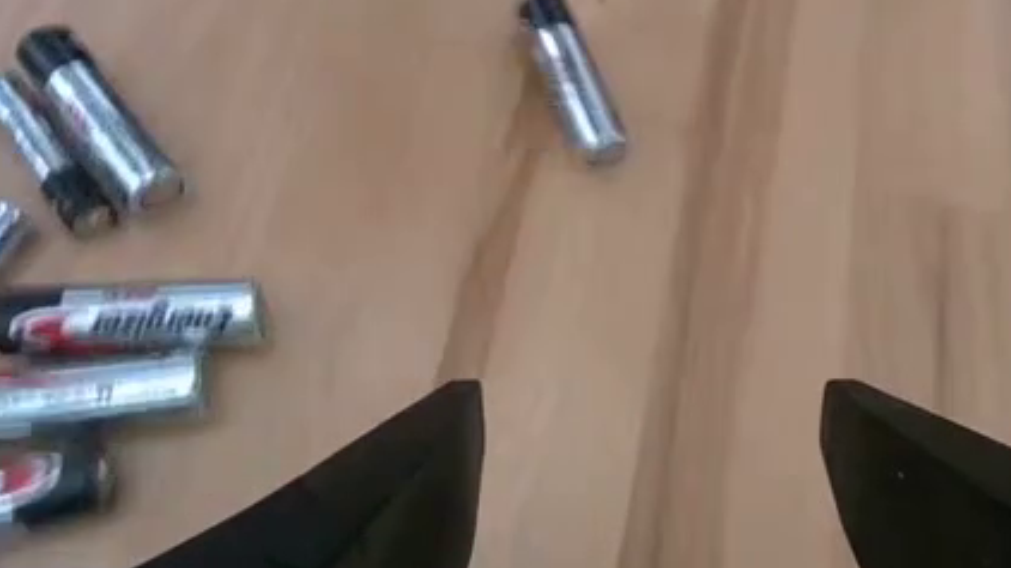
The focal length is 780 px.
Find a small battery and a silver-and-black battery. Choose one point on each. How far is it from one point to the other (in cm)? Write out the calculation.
Small battery: pixel (41, 403), depth ≈ 14.7 cm
Silver-and-black battery: pixel (564, 58), depth ≈ 20.6 cm
Gap across the image ≈ 12.8 cm
Depth gap = 20.6 − 14.7 = 5.9 cm
Straight-line distance = √(gap across the image² + depth gap²) = √(12.8² + 5.9²) = 14.1 cm
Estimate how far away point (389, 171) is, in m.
0.192
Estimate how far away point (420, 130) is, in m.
0.198
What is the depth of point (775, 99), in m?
0.223
